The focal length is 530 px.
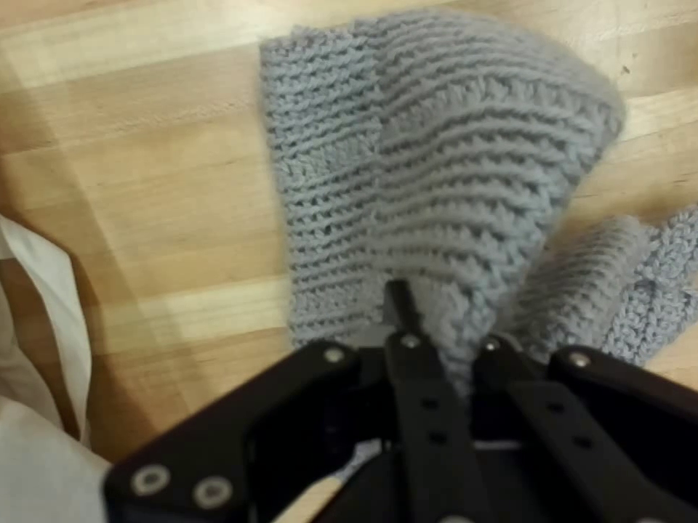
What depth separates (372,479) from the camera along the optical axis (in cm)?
8.7

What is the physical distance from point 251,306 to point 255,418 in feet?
0.564

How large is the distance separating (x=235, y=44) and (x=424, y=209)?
0.419 feet

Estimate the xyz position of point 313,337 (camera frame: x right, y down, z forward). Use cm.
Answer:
(-1.7, 3.6, 25.0)

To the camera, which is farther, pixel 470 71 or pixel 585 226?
pixel 585 226

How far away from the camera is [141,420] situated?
28.1cm

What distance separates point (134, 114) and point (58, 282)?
87 mm

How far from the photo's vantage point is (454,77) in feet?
0.550

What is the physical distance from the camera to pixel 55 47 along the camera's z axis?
0.762 feet

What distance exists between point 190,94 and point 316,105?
6.0 centimetres

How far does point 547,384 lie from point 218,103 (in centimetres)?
19.2

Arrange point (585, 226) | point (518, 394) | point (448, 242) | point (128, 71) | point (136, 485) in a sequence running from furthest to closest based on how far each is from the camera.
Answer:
point (585, 226) > point (128, 71) > point (448, 242) > point (518, 394) > point (136, 485)

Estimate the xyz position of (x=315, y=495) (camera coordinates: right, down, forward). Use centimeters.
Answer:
(-0.7, 5.1, 11.6)

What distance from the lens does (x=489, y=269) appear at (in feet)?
0.455

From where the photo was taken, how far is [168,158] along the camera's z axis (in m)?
0.246

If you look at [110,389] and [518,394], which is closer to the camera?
[518,394]

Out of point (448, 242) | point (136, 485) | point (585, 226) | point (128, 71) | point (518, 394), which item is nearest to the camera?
point (136, 485)

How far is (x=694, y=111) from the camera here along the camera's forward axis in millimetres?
243

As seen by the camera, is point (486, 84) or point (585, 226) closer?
point (486, 84)

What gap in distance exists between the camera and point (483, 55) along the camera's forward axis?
0.165 metres

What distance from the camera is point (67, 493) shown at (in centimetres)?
21.9

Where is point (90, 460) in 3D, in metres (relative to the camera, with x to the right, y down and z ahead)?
(-0.116, 0.089, 0.235)
